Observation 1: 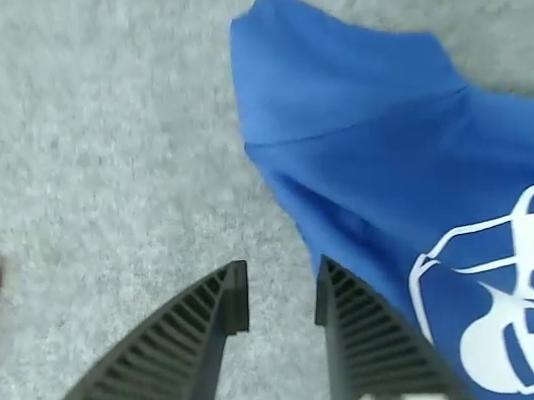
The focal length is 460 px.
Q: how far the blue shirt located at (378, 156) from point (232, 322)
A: about 14.9 cm
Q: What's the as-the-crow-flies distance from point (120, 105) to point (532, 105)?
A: about 22.4 cm
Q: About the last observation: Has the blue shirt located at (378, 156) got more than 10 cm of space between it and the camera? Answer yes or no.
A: yes
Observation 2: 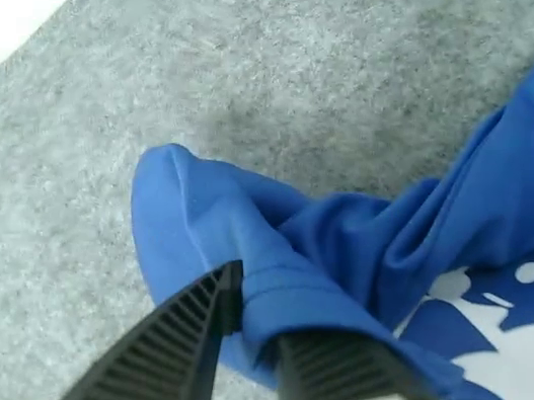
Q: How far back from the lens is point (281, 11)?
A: about 22.7 cm
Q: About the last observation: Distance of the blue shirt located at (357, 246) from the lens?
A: about 15.8 cm
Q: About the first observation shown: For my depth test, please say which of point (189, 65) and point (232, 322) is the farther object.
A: point (189, 65)
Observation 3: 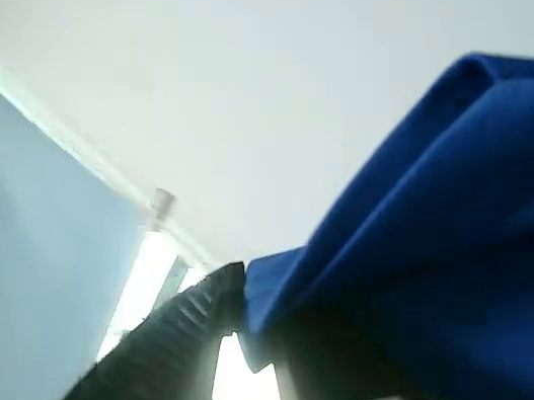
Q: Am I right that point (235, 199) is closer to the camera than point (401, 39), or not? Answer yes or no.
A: no
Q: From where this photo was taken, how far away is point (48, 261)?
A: about 91.7 cm
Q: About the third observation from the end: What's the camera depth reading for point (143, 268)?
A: about 25.6 cm
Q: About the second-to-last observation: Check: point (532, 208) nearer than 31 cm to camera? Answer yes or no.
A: yes
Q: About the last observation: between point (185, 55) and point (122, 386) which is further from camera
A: point (185, 55)
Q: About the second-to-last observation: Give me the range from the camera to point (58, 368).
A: about 24.1 cm
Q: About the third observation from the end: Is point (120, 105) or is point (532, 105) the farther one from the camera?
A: point (120, 105)
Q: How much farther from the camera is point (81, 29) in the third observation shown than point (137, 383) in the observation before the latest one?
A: 67.8 cm
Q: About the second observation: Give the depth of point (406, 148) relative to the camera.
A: about 19.2 cm
